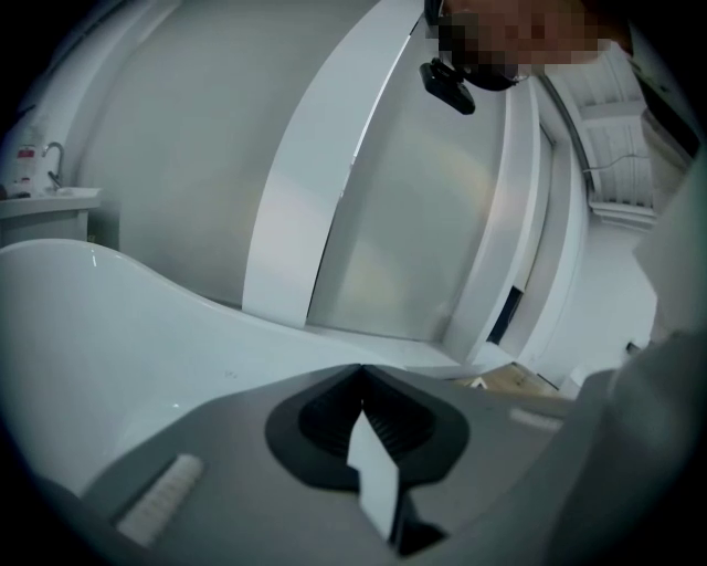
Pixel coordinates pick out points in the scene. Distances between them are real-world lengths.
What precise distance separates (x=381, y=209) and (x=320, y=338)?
531 mm

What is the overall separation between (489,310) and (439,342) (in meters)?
0.373

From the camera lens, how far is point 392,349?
0.769 metres

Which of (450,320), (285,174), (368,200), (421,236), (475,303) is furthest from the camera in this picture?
(450,320)

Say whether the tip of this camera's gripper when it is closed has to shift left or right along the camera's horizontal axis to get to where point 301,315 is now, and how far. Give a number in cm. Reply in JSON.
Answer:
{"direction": "left", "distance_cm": 18.2}

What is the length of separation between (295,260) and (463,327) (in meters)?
0.936

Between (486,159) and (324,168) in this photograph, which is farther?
(486,159)

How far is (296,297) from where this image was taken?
481mm

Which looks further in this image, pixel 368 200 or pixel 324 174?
pixel 368 200

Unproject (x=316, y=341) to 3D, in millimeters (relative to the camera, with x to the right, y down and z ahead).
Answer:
(-123, 181, 489)

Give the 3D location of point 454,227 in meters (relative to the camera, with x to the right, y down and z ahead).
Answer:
(0.487, -0.276, 0.737)

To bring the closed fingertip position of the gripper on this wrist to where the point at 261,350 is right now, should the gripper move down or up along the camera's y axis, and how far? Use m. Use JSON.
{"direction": "down", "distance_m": 0.152}

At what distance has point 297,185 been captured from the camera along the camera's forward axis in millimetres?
386

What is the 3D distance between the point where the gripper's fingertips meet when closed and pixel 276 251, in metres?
0.412

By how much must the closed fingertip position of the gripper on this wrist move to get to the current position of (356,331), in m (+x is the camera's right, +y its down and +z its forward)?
(-0.010, 0.178, 0.664)

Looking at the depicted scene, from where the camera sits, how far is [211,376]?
386 mm

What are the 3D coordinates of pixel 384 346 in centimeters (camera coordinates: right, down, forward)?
(13.8, 31.3, 77.6)

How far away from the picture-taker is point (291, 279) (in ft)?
1.507

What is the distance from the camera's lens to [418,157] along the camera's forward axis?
59.4 cm

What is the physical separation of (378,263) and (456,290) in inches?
20.42

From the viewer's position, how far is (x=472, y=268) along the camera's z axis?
848 millimetres

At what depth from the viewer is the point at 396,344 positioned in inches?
32.45

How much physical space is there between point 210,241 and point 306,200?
42.5 cm

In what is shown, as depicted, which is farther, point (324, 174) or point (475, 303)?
point (475, 303)

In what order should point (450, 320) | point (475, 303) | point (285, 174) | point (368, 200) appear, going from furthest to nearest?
point (450, 320) → point (475, 303) → point (368, 200) → point (285, 174)

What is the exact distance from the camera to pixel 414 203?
65.4 centimetres

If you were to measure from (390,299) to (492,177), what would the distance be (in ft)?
3.049
